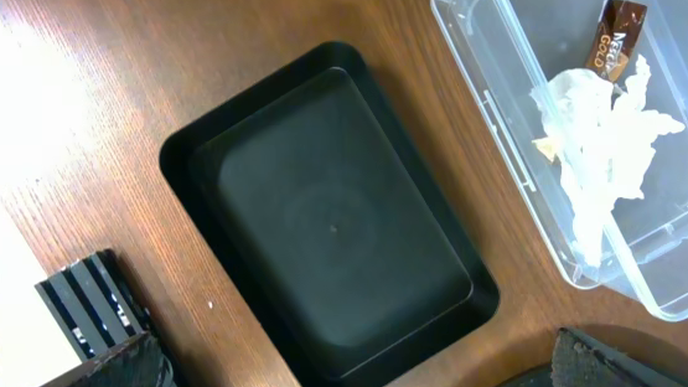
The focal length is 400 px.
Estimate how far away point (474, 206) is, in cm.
37.8
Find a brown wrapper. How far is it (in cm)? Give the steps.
Location: (622, 16)
Endpoints: (597, 34), (634, 45)
Apparent size = √((634 - 597)² + (45 - 34)²) = 39 px
True size ≈ 3.3 cm
Depth = focal length · true size / apparent size = 400 · 3.3 / 39 = 33.8 cm
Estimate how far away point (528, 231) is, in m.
0.384
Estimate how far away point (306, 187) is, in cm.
36.4
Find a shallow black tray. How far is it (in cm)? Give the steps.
Location: (300, 180)
Endpoints: (247, 91), (415, 364)
Apparent size = √((415 - 247)² + (364 - 91)²) = 321 px
True size ≈ 28.4 cm
Depth = focal length · true size / apparent size = 400 · 28.4 / 321 = 35.4 cm
